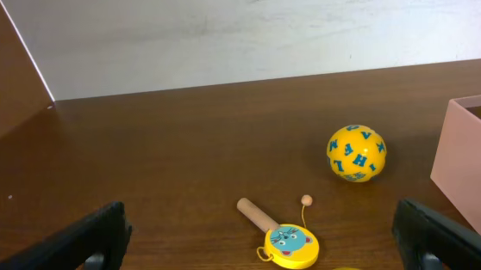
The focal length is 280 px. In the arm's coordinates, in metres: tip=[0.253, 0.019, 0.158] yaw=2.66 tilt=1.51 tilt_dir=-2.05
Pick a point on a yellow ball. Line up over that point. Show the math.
Yellow ball: pixel (355, 150)
Spot straight below the gripper: below the image
Gap right in the image ≈ 0.089 m
Gap up in the image ≈ 0.188 m
Image right, in the arm's axes = (cos(yaw), sin(yaw)) = (cos(2.66), sin(2.66)) = (-0.886, 0.463)
Image up, in the arm's axes = (-sin(yaw), cos(yaw)) = (-0.463, -0.886)
Move = gap right × image right + gap up × image up = 0.089 × (-0.886, 0.463) + 0.188 × (-0.463, -0.886) = (-0.166, -0.125) m
New position = tip + move = (0.253, 0.019) + (-0.166, -0.125) = (0.087, -0.106) m
Length of the move = √((-0.166)² + (-0.125)²) = 0.208 m
Lined up to begin with (within 0.02 m)? 0.208 ≥ 0.02, so no
